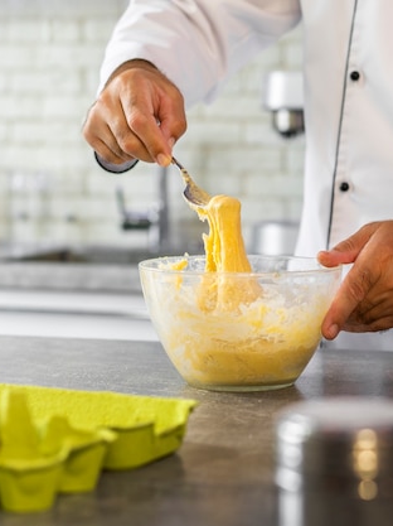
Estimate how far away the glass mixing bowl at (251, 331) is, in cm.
120.6
